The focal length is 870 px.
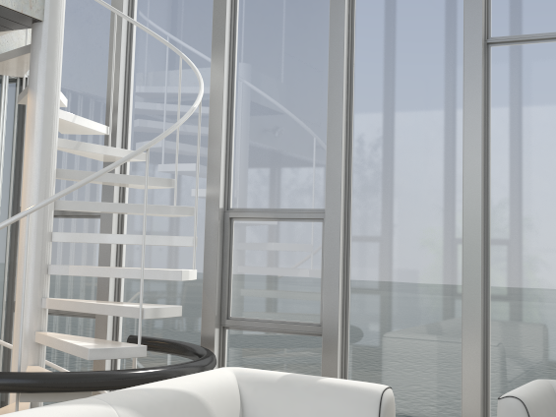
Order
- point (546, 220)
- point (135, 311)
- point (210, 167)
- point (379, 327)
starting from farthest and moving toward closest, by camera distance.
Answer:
point (210, 167) → point (379, 327) → point (546, 220) → point (135, 311)

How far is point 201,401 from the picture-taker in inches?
159

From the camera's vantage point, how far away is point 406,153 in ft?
18.9

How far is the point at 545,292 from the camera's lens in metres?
5.37

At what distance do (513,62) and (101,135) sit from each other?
3149 mm

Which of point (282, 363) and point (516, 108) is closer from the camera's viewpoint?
point (516, 108)

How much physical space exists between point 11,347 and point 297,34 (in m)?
3.01

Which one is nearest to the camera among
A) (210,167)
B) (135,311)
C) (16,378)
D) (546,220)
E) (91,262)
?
(16,378)

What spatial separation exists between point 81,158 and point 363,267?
2485 mm

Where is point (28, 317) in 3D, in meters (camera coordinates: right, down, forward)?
(-1.50, 0.65, 5.19)

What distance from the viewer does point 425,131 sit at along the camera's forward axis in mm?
5726

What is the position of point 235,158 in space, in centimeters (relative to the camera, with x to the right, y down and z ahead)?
(-31, -36, 629)

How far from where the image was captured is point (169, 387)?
3917mm

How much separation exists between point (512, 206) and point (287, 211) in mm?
1493

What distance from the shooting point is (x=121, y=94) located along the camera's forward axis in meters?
6.65

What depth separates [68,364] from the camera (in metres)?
6.79

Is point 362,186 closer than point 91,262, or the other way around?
point 362,186

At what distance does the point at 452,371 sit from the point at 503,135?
1.51 m

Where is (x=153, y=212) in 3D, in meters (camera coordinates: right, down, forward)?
(-0.80, 0.03, 5.56)

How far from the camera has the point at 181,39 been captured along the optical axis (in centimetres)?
654

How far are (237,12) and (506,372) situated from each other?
310 centimetres

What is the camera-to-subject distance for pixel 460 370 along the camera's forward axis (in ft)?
18.2

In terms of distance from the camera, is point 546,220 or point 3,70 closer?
point 546,220
